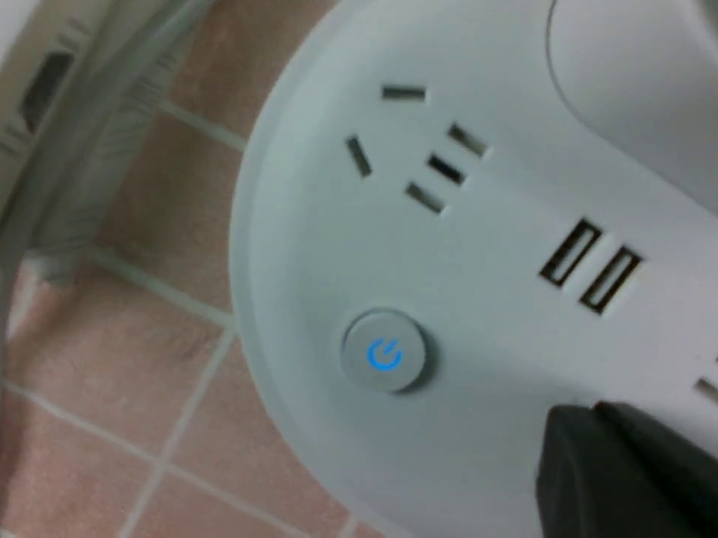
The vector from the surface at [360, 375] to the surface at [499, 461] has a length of 3.1cm.
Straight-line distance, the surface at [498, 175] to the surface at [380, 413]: 4.9cm.
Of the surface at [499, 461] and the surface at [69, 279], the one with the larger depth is the surface at [69, 279].
